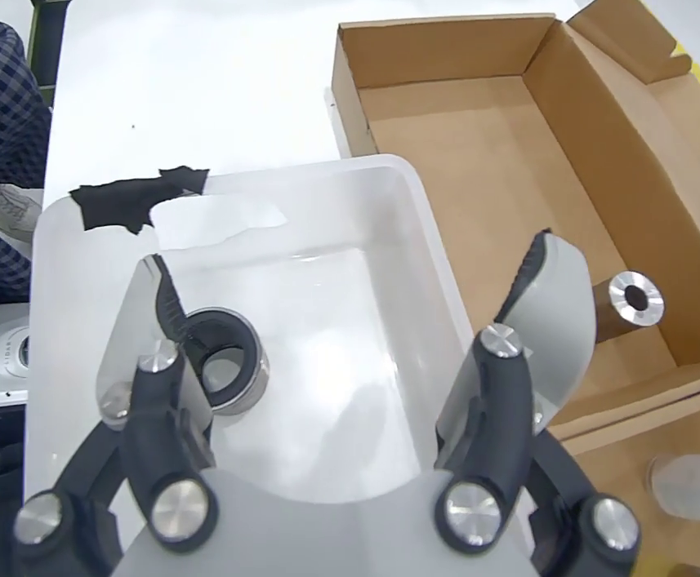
- the surface at column 675, row 365 depth: 299 mm
- the surface at column 94, row 272 depth: 239 mm
- the surface at column 471, row 104 depth: 361 mm
- the surface at column 337, row 492 depth: 251 mm
- the surface at column 300, row 309 depth: 283 mm
